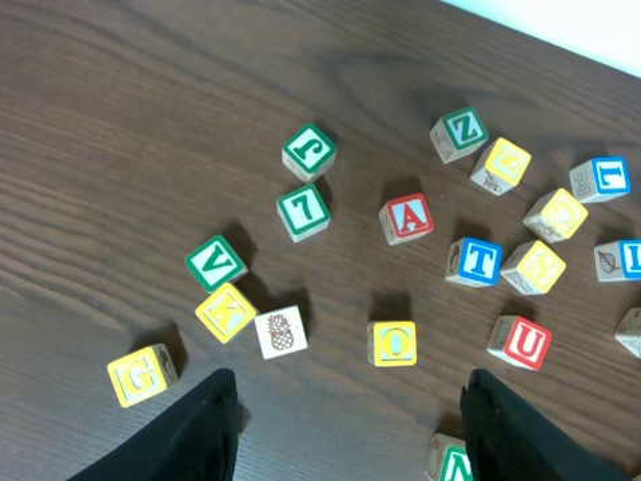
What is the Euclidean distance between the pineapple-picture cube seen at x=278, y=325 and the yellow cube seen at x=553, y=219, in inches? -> 8.7 in
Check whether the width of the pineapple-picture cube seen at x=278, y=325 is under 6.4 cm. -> yep
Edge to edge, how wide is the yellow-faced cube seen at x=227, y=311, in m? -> 0.031 m
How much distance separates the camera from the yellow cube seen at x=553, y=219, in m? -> 0.333 m
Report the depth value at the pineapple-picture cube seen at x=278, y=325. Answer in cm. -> 29.4 cm
